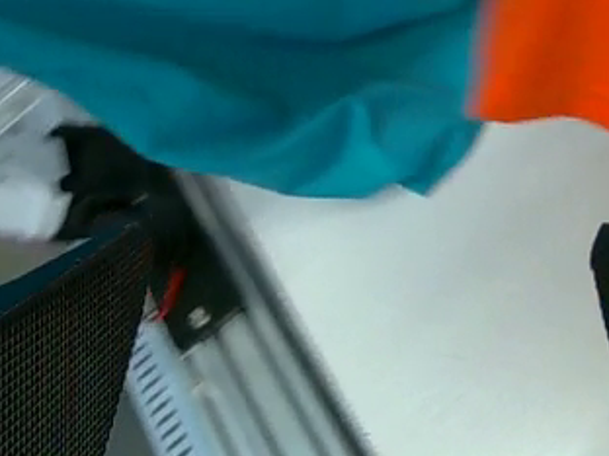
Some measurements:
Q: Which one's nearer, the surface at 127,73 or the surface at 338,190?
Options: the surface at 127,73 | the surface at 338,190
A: the surface at 127,73
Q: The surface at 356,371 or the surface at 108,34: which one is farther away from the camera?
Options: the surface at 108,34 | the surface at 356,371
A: the surface at 356,371
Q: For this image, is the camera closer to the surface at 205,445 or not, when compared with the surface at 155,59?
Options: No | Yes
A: No
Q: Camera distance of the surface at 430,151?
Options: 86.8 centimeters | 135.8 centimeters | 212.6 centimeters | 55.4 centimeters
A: 55.4 centimeters
